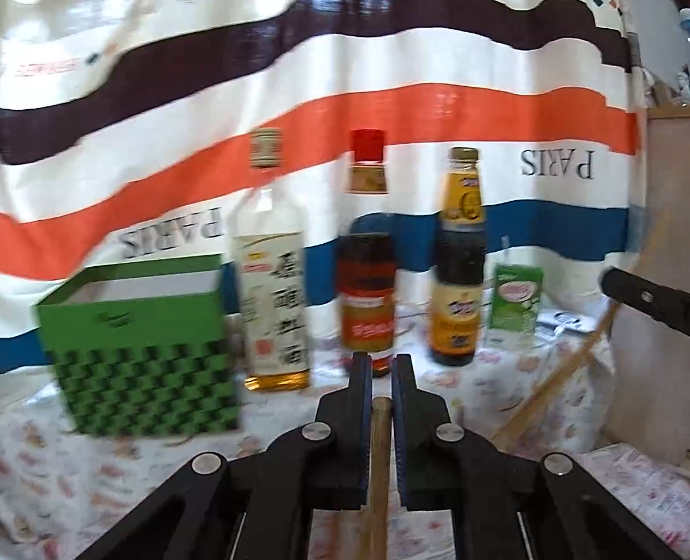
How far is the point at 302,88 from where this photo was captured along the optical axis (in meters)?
0.305

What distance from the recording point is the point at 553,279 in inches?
15.24

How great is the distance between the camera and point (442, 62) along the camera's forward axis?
1.012ft

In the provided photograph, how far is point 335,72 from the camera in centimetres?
30.6

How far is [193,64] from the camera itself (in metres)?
0.265

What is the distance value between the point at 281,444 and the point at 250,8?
0.404 meters

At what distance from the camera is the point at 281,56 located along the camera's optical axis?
12.25 inches

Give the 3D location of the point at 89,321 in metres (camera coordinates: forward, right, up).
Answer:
(0.225, -0.203, -0.033)

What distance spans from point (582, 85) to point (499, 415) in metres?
0.424

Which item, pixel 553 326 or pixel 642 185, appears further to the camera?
pixel 553 326

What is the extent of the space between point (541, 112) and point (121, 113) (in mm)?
466

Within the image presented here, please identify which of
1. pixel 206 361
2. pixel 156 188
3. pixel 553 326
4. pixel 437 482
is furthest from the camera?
pixel 553 326

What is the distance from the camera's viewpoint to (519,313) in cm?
40.2

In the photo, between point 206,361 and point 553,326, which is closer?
point 206,361

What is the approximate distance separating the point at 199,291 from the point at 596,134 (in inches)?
16.97

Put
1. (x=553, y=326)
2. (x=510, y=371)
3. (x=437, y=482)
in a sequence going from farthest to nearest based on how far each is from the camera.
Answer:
1. (x=553, y=326)
2. (x=510, y=371)
3. (x=437, y=482)

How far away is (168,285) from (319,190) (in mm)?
187

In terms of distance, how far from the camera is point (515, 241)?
1.403 ft

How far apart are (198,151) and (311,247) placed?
15.6 centimetres

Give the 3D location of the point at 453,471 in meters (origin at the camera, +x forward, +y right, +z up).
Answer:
(0.067, 0.023, -0.043)

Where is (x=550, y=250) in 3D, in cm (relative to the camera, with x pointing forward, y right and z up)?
(39.4, 26.0, 3.6)

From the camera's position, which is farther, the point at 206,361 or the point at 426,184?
the point at 426,184

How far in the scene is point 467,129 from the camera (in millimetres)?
348
